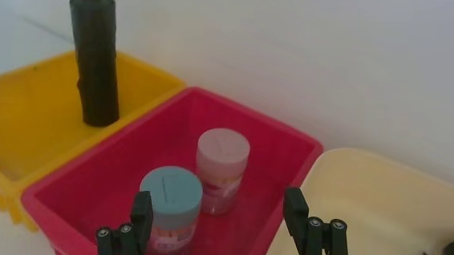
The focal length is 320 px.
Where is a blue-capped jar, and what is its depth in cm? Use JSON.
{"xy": [172, 199], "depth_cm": 24.2}
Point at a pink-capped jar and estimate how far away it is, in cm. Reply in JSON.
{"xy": [224, 167], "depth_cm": 28.7}
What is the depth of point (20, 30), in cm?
62.9
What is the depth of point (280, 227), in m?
0.242
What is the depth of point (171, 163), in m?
0.386
